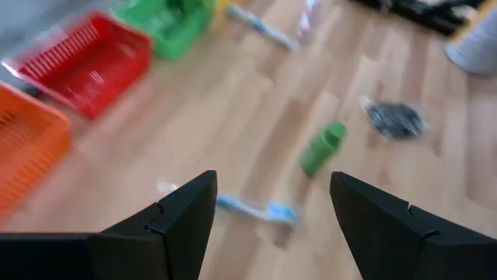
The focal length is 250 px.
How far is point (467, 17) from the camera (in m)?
0.618
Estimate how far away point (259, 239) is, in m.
0.307
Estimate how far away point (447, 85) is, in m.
0.511
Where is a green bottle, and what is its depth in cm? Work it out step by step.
Pixel: (321, 148)
Endpoints: (313, 138), (331, 155)
Apparent span = √((331 - 313)² + (155 - 138)²) = 25 px
Physical span ≈ 3.1 cm
Depth = focal length · physical span / apparent span = 250 · 3.1 / 25 = 31.0 cm
